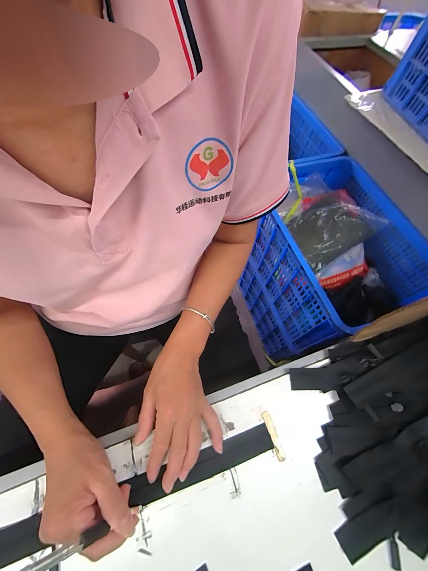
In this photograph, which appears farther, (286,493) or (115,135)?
(286,493)

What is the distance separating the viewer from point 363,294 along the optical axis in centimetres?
83.4

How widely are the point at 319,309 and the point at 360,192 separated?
1.699 ft

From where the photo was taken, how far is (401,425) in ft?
0.945

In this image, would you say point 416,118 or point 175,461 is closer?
point 175,461

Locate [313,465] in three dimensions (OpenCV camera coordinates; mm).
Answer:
(132, 238, 297)

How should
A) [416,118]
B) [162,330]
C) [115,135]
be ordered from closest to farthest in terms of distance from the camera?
[115,135]
[162,330]
[416,118]

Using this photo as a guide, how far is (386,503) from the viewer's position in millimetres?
270

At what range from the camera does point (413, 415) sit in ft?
0.952

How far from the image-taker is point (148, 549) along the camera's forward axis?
253mm

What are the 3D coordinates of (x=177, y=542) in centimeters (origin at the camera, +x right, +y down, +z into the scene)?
(-4.2, 29.4, 25.8)

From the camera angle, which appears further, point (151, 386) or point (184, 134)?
point (151, 386)

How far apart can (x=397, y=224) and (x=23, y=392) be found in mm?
1018

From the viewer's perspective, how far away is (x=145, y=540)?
256mm

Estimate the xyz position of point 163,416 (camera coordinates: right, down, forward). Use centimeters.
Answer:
(-6.1, 15.9, 27.3)

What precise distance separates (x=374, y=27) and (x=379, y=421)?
1626 mm

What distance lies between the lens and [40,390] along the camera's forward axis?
0.905ft

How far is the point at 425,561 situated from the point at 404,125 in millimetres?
962

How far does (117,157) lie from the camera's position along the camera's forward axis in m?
0.160

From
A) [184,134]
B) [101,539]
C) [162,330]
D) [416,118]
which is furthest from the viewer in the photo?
[416,118]

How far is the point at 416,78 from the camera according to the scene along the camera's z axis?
63.5 cm

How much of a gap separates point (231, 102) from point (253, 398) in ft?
1.138

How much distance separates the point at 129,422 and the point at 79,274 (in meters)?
0.689
